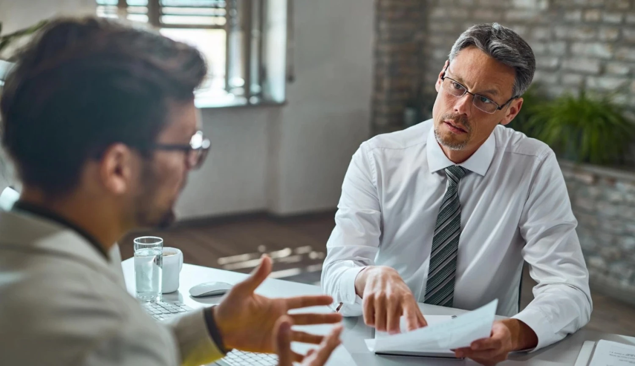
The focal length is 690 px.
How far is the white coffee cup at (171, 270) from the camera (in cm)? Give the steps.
Opposite edges: (172, 247), (171, 293)
Real size ≈ 10.6 cm
Size in pixels = √((172 − 171)² + (293 − 247)²) = 46 px
Distance = focal length × real size ÷ size in pixels = 690 × 10.6 ÷ 46 = 159.0 cm
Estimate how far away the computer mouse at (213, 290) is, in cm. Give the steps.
Opposite edges: (188, 291), (232, 286)
Real size ≈ 10.2 cm
Size in pixels = √((232 − 188)² + (291 − 286)²) = 44 px
Distance = focal length × real size ÷ size in pixels = 690 × 10.2 ÷ 44 = 160.0 cm
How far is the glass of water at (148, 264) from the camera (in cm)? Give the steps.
Opposite edges: (148, 236), (148, 302)
Real size ≈ 14.9 cm
Size in pixels = 302 − 236 = 66 px
Distance = focal length × real size ÷ size in pixels = 690 × 14.9 ÷ 66 = 155.8 cm
